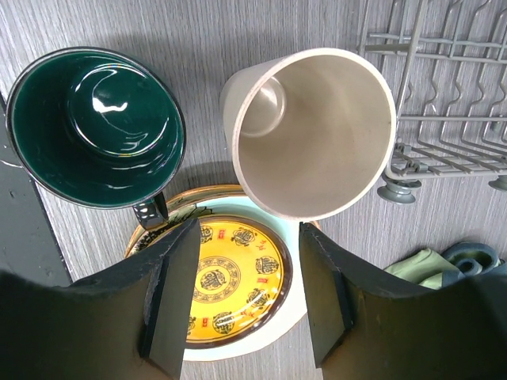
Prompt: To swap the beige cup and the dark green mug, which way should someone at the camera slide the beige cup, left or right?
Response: left

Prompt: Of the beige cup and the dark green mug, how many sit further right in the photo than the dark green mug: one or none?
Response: one

